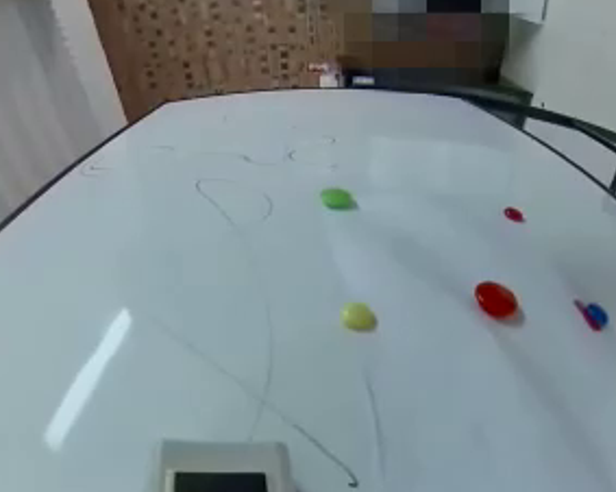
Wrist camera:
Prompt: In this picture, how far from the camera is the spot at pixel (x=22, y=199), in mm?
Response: 1652 mm

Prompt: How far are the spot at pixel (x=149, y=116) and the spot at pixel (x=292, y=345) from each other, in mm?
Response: 842 mm

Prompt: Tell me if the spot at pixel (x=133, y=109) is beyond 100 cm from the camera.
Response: yes

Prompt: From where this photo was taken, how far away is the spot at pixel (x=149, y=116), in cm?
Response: 81.9 cm

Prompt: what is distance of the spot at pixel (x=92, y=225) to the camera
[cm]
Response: 33.8 cm

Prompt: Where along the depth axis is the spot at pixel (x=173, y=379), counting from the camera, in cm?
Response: 17.4 cm

